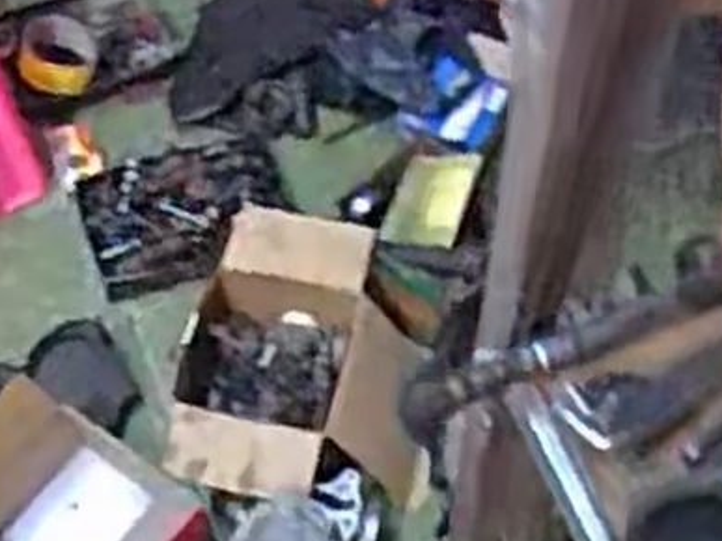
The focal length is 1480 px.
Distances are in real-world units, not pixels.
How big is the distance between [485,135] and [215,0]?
40.9 cm

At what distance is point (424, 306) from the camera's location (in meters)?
1.457

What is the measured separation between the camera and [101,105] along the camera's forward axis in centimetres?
175.7

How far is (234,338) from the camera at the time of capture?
1482 millimetres

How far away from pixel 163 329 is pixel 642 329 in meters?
0.693

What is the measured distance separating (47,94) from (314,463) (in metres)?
0.592

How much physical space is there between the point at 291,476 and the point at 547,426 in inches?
17.70

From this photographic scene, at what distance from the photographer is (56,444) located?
55.11 inches

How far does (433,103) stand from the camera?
164.6 cm

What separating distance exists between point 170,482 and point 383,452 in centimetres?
21.1

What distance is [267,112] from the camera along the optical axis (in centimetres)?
170.7

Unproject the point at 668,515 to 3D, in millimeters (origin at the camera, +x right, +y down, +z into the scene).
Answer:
(181, 144, 879)

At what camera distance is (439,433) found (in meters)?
1.410

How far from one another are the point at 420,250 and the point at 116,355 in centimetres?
32.8

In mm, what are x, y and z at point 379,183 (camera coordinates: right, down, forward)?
(19, -88, 1509)

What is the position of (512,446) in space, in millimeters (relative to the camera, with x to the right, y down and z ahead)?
(140, 163, 1380)

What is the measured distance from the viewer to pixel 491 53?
5.397 ft

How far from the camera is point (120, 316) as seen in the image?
155.3cm
